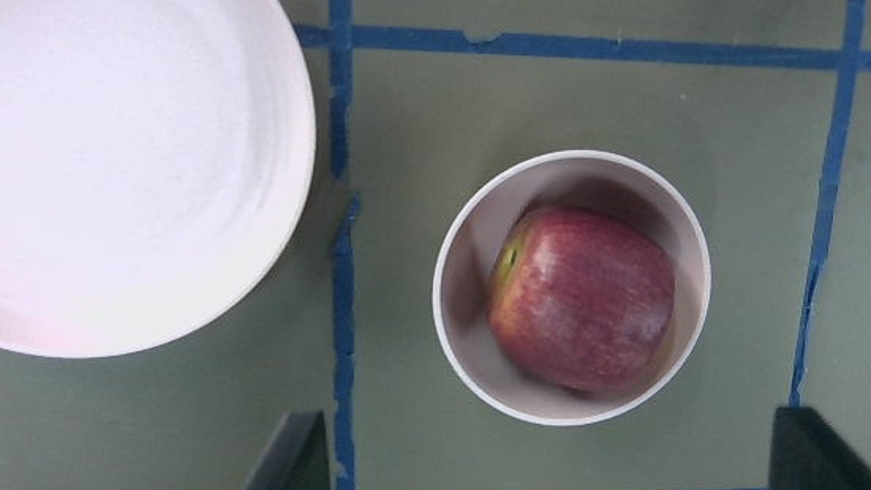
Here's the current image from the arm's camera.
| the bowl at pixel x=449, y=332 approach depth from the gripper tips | 0.148m |
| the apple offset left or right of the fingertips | 0.021m right |
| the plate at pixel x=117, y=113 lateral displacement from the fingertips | 0.174m left |
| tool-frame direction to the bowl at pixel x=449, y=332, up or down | down |
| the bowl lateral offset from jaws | 0.033m left |
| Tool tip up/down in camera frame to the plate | up |
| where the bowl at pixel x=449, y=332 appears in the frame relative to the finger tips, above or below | above |
